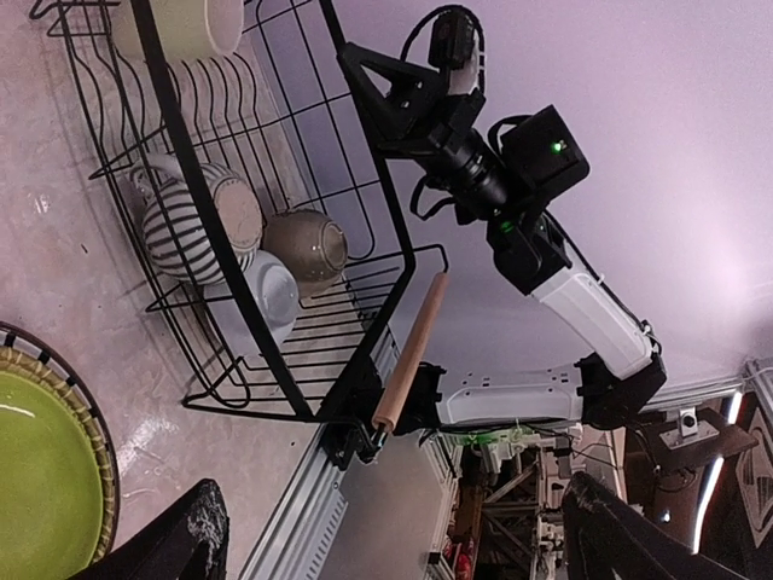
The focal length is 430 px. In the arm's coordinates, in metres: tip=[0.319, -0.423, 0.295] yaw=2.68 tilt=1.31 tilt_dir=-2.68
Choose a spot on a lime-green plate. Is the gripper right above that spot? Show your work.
Lime-green plate: pixel (50, 470)
Spot straight below the gripper: (31, 448)
Error right in the picture ≈ 0.016 m
Error up in the picture ≈ -0.012 m
Picture right, in the arm's axes = (cos(yaw), sin(yaw)) = (cos(2.68), sin(2.68)) = (-0.895, 0.445)
Picture up, in the arm's axes = (-sin(yaw), cos(yaw)) = (-0.445, -0.895)
Move = error right × picture right + error up × picture up = 0.016 × (-0.895, 0.445) + (-0.012) × (-0.445, -0.895) = (-0.009, 0.018) m
Goal = tip + move = (0.319, -0.423) + (-0.009, 0.018) = (0.310, -0.405) m
Distance to move = √((-0.009)² + 0.018²) = 0.02012 m
Lined up (within 0.02 m)? 0.02012 ≥ 0.02, so no
